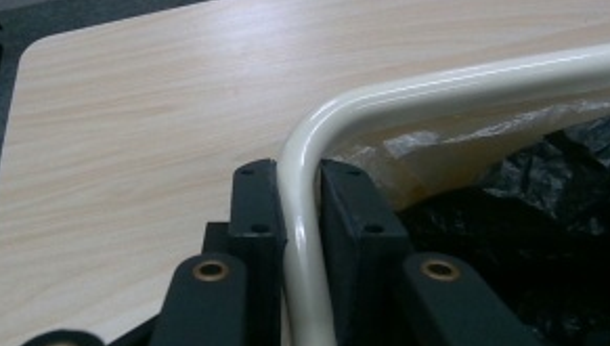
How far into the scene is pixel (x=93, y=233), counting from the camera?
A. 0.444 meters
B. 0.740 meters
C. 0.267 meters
C. 0.267 meters
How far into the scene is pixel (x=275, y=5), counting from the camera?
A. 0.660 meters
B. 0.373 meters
B. 0.373 meters
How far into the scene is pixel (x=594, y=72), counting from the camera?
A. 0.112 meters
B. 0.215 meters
A. 0.112 meters
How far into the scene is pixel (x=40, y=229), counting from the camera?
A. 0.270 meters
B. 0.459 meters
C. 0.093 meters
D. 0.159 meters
A. 0.270 meters
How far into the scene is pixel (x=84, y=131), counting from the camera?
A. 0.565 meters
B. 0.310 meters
B. 0.310 meters
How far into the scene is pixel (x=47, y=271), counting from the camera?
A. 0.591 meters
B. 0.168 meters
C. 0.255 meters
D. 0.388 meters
C. 0.255 meters
